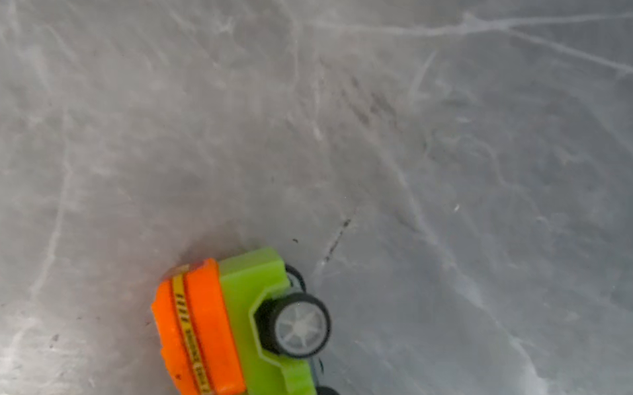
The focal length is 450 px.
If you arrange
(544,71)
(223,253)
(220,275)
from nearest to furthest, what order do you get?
(220,275) < (223,253) < (544,71)

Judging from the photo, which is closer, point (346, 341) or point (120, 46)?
point (120, 46)

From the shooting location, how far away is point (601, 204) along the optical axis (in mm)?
150

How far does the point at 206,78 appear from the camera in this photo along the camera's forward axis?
112 millimetres

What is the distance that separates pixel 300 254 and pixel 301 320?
3.2cm

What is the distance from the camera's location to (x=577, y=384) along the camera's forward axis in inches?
6.03

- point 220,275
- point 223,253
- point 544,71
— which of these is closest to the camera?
point 220,275

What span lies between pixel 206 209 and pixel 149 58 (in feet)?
0.120

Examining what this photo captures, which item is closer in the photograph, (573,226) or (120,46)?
(120,46)

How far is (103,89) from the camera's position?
0.104 meters

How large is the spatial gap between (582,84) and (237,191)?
0.339 ft

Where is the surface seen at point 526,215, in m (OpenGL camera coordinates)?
(0.060, -0.006, -0.143)

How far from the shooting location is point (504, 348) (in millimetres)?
144

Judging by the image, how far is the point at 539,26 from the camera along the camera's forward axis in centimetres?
13.9

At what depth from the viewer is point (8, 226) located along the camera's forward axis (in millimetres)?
98

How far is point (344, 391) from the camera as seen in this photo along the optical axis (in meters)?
0.128

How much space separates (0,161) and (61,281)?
3.0cm

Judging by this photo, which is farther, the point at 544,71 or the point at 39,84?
the point at 544,71

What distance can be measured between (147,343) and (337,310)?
53 millimetres

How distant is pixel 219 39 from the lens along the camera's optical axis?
11.3 centimetres

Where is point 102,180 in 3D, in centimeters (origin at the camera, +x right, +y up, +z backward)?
(-5.3, 0.4, -10.5)

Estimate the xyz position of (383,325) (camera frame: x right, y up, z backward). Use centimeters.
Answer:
(1.9, -3.5, -13.1)

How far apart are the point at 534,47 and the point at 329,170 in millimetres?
66
